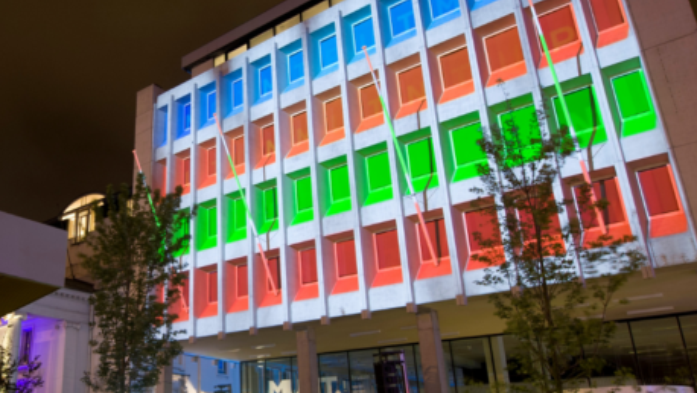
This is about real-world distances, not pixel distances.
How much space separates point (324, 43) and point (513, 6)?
8.09 metres

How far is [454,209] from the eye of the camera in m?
23.9

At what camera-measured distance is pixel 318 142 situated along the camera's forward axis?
27.7m

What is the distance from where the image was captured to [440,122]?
25066 mm

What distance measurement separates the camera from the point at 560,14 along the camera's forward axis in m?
25.1

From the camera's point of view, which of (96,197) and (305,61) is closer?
(305,61)

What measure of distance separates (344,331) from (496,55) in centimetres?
1248

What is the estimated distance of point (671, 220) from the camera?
851 inches

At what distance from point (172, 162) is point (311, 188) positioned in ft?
27.8

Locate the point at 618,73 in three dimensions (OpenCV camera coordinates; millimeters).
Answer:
(8281, -3844, 23505)

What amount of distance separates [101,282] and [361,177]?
11.9 meters

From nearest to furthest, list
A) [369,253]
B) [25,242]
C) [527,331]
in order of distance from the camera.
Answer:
[25,242], [527,331], [369,253]

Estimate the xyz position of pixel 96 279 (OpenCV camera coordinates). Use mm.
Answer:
(-8340, 2732, 18707)

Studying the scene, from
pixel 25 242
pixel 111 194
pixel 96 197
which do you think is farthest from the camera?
pixel 96 197

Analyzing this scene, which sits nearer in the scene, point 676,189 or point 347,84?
point 676,189

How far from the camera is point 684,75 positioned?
2218cm

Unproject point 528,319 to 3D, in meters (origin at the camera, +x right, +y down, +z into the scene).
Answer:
(3.57, 2.66, 14.15)

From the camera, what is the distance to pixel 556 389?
13.4 m

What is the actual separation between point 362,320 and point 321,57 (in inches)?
481

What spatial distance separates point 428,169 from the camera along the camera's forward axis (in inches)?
985

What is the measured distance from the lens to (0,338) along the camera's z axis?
34.6 m

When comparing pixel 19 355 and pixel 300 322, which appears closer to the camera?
pixel 300 322

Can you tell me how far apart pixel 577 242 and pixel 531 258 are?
6.88 ft
